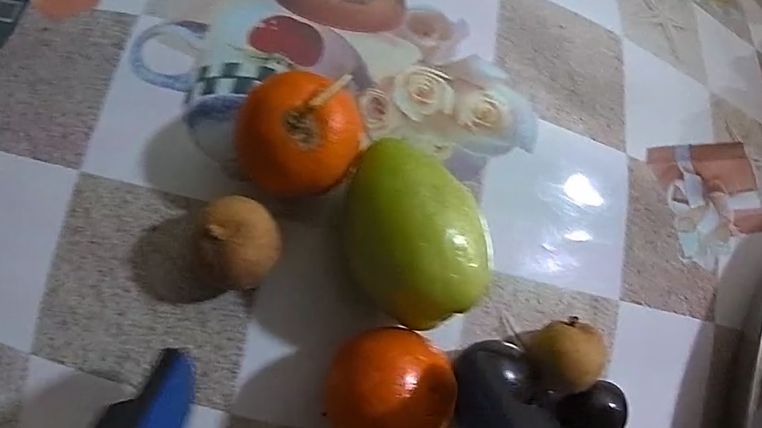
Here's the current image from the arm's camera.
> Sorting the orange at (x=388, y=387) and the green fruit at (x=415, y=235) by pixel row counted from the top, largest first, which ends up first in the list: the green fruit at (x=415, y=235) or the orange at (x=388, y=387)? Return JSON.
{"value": "the orange"}
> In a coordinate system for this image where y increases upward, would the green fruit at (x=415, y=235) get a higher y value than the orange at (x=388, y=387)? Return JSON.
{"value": "yes"}
